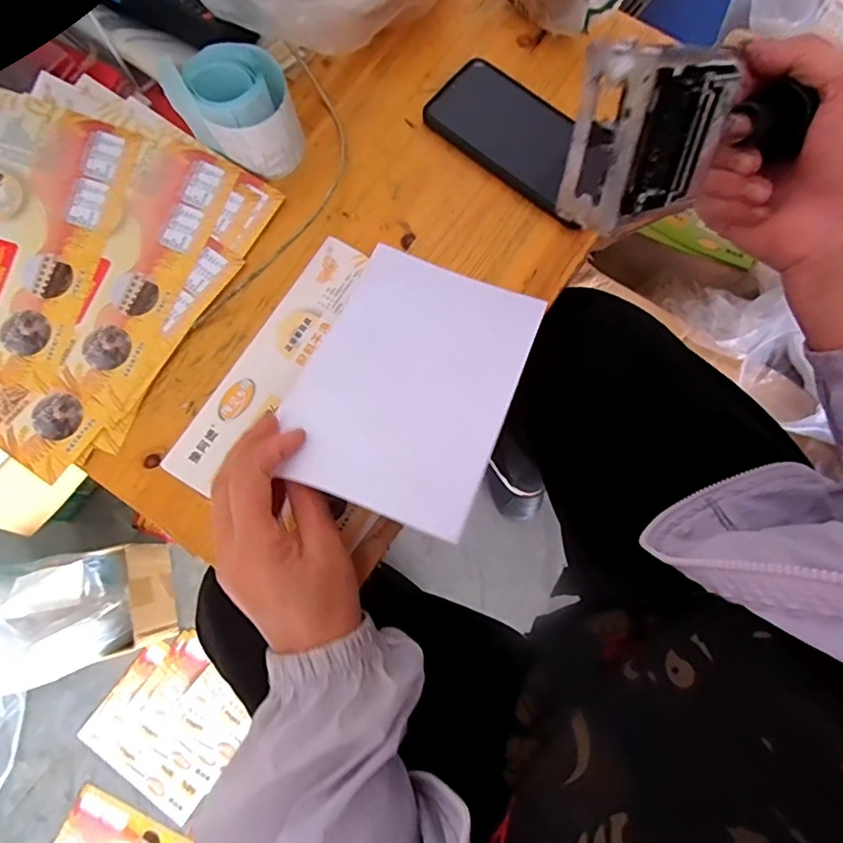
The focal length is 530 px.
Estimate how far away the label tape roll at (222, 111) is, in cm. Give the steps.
Edges: (226, 42), (271, 180)
True span ~ 11.0 cm
Apparent span = sqrt((271 - 226)**2 + (180 - 42)**2) = 145 px
Depth = focal length * true span / apparent span = 530 * 11.0 / 145 = 40.2 cm
